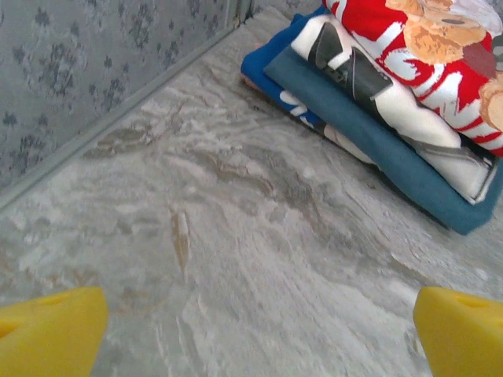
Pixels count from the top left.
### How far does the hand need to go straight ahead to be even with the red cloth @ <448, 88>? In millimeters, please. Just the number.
181

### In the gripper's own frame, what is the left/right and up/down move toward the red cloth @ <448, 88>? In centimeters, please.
14.7 right and 4.0 up

